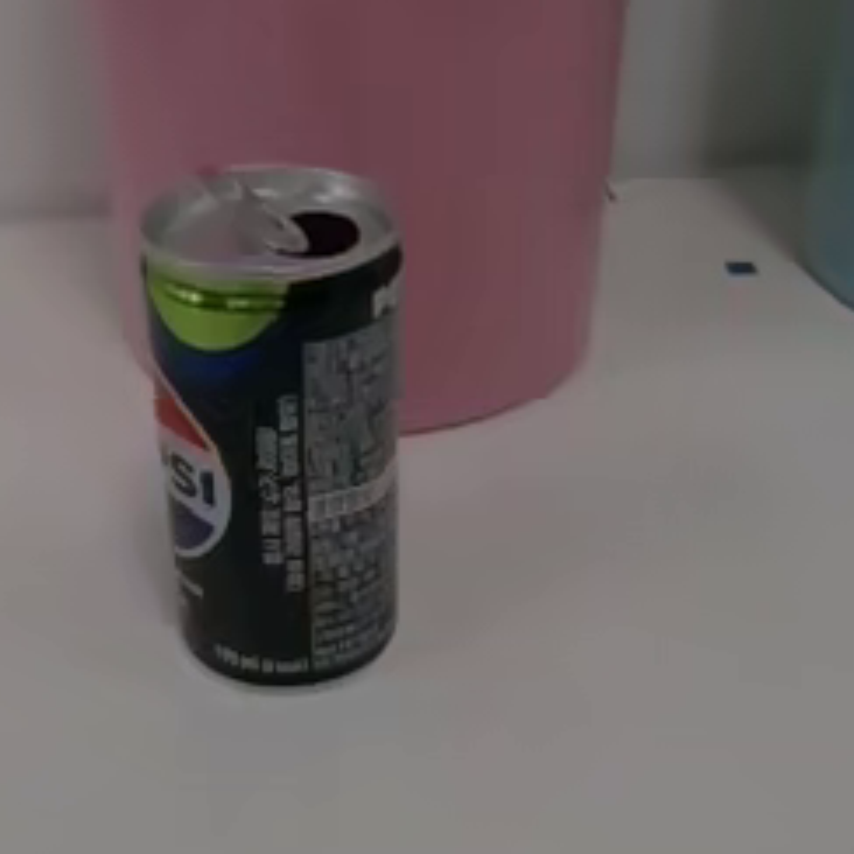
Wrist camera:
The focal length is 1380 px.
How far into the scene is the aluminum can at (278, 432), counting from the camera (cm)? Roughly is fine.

Depth: 27 cm.

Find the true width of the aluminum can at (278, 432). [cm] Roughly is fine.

Around 5 cm across.

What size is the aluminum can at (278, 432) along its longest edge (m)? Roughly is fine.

About 0.11 m, I think.

